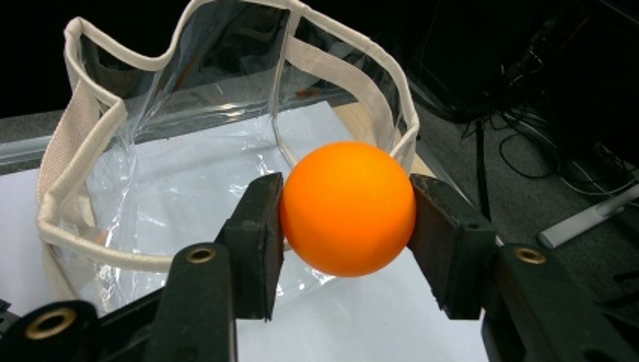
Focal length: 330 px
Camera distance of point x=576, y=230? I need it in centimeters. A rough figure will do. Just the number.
125
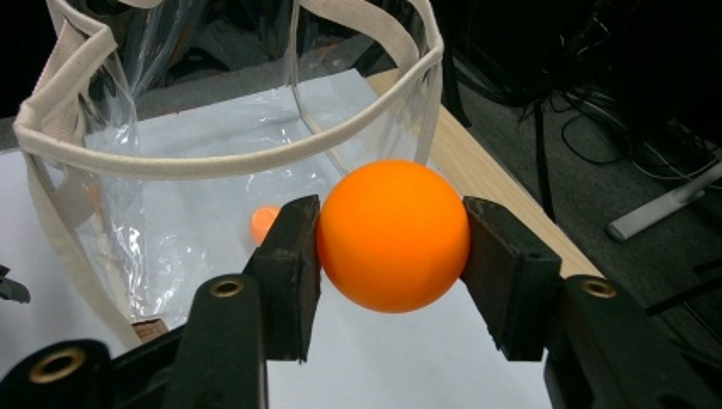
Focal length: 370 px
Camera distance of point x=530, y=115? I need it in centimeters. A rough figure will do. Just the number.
154
